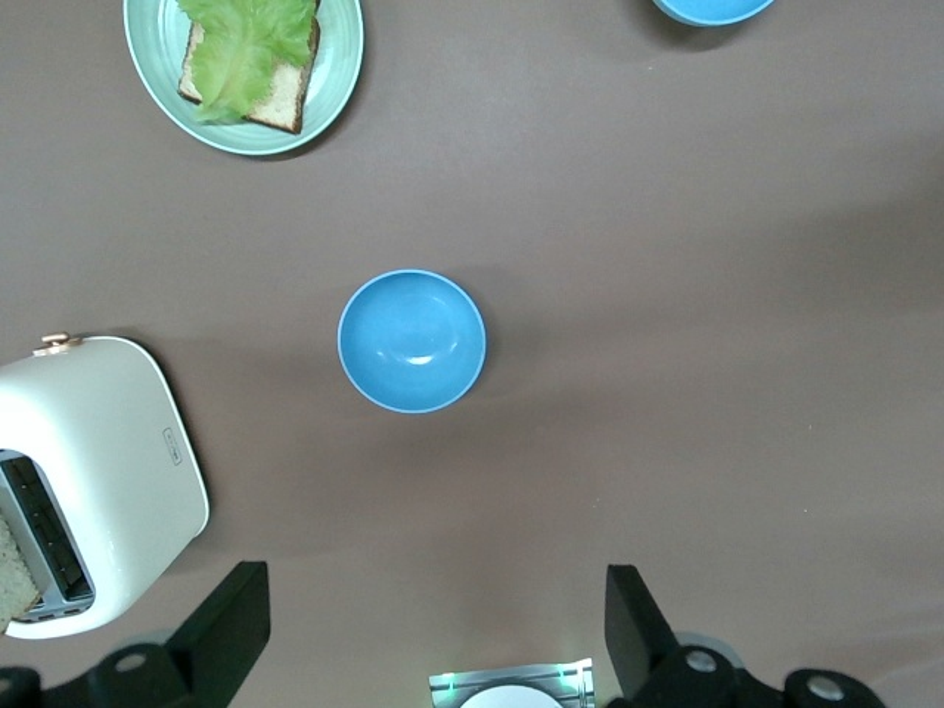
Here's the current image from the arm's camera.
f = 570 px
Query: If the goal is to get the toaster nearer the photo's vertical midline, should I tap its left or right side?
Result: left
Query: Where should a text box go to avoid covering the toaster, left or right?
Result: right
